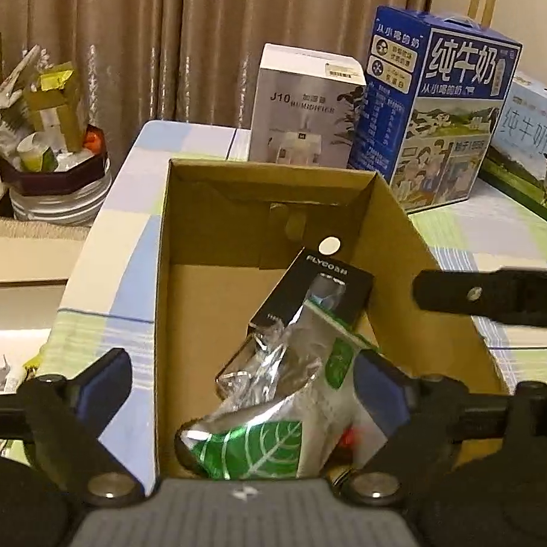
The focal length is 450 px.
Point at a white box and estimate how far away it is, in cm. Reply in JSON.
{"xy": [308, 102], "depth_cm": 53.5}
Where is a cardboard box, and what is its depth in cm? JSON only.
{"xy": [438, 75], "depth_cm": 48.4}
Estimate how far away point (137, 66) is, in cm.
154.3
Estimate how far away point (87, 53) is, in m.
1.480
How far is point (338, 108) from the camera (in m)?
0.537
